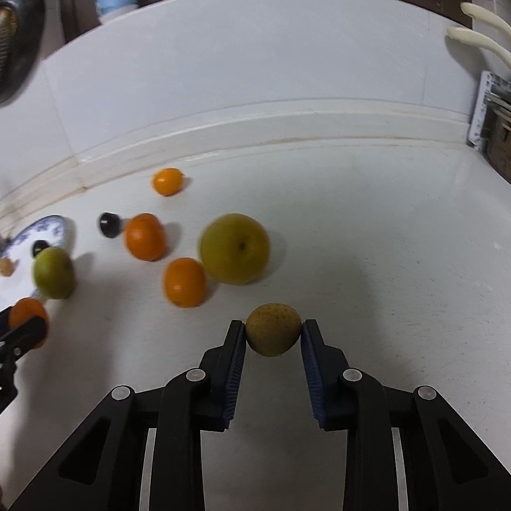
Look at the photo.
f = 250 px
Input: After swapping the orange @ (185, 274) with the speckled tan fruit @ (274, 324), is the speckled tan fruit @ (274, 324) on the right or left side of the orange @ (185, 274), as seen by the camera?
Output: left
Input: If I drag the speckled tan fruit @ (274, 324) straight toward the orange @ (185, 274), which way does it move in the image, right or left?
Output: left
